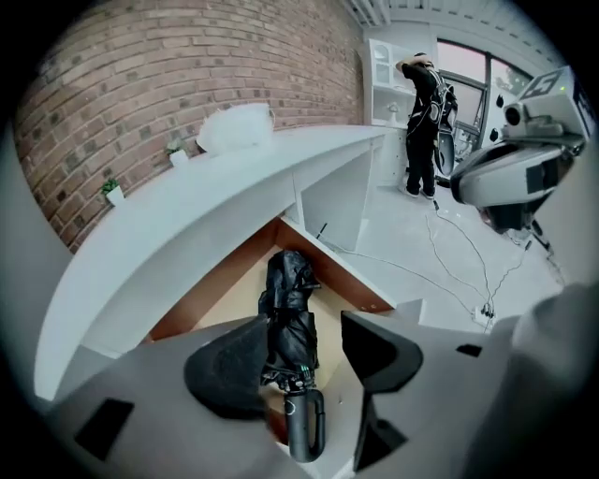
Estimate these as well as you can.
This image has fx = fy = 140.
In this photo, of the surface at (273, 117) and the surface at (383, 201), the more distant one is the surface at (383, 201).
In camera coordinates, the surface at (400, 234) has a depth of 41.8 inches.
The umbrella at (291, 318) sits 7.5 inches from the camera.
